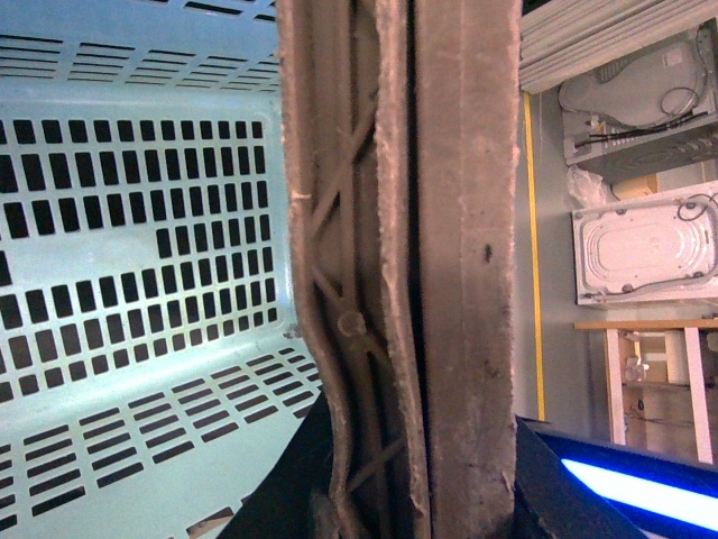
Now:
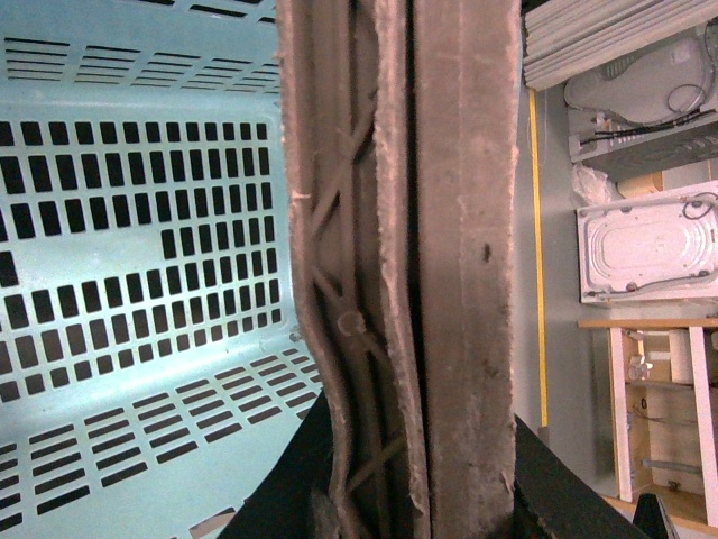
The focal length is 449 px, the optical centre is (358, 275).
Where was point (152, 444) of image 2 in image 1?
[148, 444]
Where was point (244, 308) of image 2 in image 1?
[239, 307]
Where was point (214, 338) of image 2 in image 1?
[210, 337]
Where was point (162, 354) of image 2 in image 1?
[157, 353]
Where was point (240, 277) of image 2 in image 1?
[236, 277]
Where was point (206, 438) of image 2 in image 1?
[203, 438]
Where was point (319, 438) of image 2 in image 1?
on the gripper
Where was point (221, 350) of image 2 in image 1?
[217, 350]
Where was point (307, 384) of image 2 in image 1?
[304, 383]
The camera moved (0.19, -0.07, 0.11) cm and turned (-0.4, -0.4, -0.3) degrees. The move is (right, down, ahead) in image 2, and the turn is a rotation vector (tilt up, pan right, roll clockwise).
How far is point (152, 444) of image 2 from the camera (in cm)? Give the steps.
Match in image 1: (148, 444)
Lens distortion: small
Corrected for the turn = (148, 444) rotated by (0.4, 0.4, 0.3) degrees = (151, 439)
Parallax in y = 439 − 444 = -5 px, too small to triangulate
Depth by eye ≈ 27.8 cm
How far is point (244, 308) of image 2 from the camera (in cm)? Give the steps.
Match in image 1: (239, 307)
Lens distortion: small
Corrected for the turn = (239, 307) rotated by (0.4, 0.4, 0.3) degrees = (242, 303)
Parallax in y = 303 − 308 = -5 px, too small to triangulate
Depth by eye ≈ 35.7 cm
